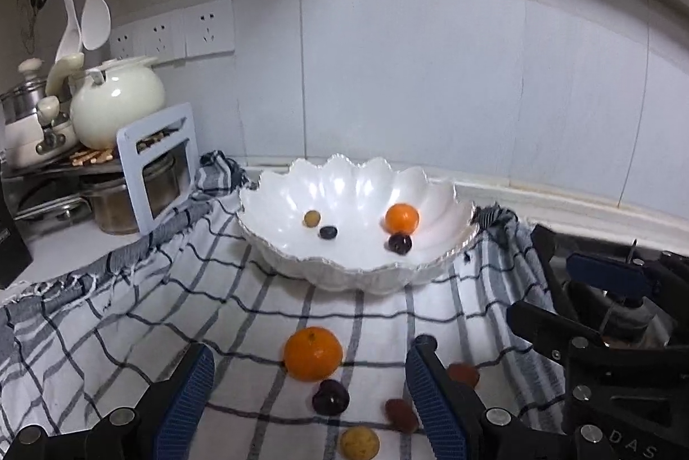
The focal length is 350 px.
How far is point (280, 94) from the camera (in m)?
0.504
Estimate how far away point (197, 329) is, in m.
0.329
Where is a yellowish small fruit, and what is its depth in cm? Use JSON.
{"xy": [359, 443], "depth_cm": 20.9}
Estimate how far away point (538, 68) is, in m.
0.383
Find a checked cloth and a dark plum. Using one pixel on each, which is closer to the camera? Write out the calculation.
Checked cloth: at (117, 327), depth ≈ 32.4 cm
Dark plum: at (331, 396), depth ≈ 24.3 cm
Compare the depths: 24.3 < 32.4
Closer to the camera: dark plum
